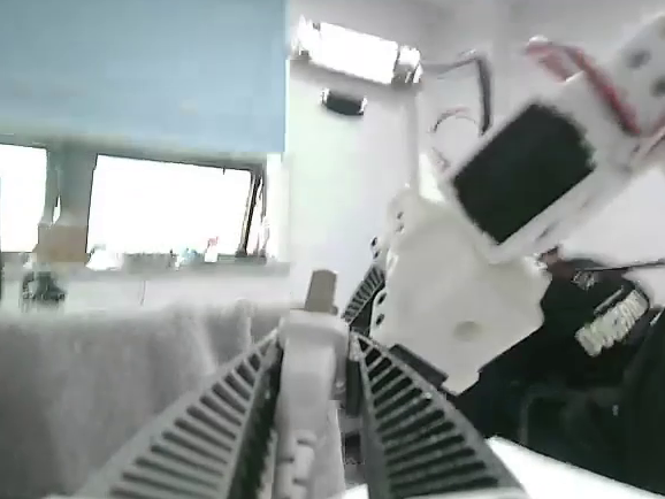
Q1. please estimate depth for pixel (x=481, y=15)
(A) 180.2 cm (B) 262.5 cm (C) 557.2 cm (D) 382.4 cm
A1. (B)

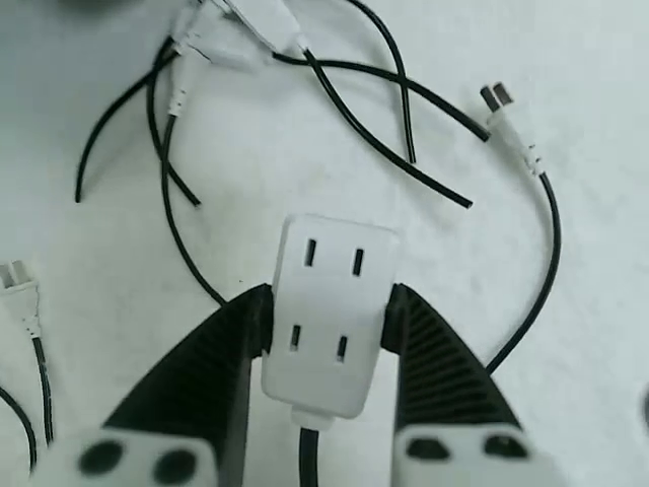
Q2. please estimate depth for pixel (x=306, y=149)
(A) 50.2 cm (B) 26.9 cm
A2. (B)

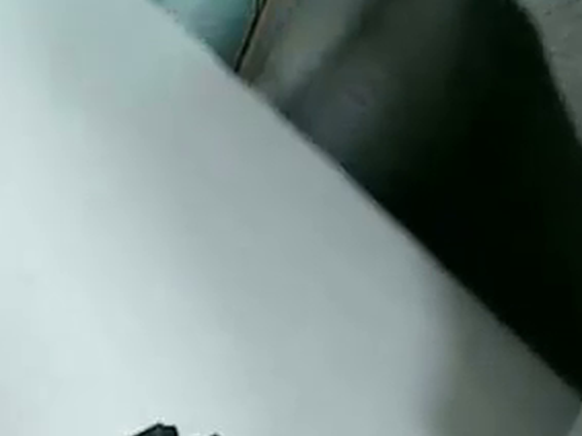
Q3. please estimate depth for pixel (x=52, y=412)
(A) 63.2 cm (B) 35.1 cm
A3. (B)

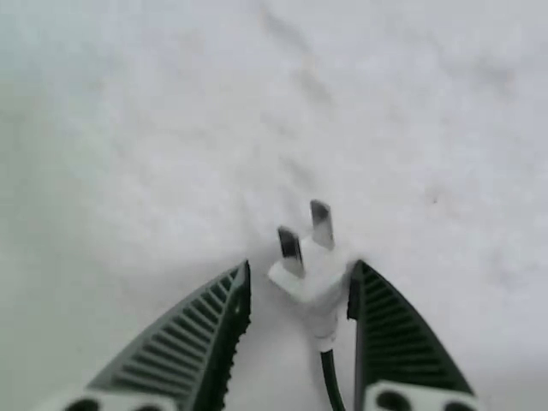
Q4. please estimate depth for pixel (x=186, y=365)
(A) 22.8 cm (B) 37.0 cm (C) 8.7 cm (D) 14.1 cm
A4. (C)

